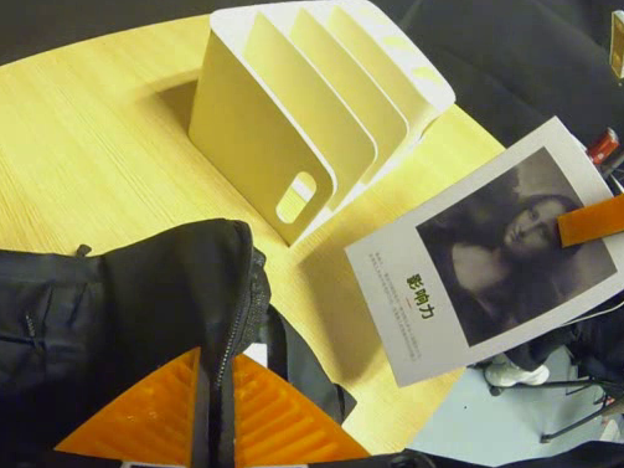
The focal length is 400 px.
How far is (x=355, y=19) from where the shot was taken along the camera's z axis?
512mm

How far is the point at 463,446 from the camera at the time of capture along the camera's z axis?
4.151 ft

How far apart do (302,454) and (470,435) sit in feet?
5.358

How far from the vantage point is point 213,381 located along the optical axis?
119mm

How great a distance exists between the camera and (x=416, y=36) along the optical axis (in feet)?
3.796

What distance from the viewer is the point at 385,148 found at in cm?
53.1

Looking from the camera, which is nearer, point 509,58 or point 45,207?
point 45,207

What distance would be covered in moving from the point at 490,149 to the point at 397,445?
748 millimetres

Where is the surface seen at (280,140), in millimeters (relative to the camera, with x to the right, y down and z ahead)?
(-29, -107, 392)

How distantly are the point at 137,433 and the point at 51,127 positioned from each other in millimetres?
500

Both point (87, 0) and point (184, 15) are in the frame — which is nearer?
point (87, 0)

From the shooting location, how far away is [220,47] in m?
0.366

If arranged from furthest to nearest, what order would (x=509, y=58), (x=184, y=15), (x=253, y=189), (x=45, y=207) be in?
1. (x=509, y=58)
2. (x=184, y=15)
3. (x=253, y=189)
4. (x=45, y=207)

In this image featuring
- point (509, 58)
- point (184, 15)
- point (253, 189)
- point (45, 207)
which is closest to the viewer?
point (45, 207)

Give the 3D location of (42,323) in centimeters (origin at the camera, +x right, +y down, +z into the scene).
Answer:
(-22.2, 9.4, 27.4)

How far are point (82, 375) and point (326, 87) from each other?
0.411 metres

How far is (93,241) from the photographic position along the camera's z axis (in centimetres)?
38.1

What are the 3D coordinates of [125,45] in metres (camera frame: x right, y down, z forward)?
(-0.302, -0.368, 0.549)

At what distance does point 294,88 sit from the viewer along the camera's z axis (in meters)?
0.442

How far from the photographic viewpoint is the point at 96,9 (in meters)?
0.451

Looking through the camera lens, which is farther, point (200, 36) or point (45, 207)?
point (200, 36)

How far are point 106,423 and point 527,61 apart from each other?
132.0 centimetres
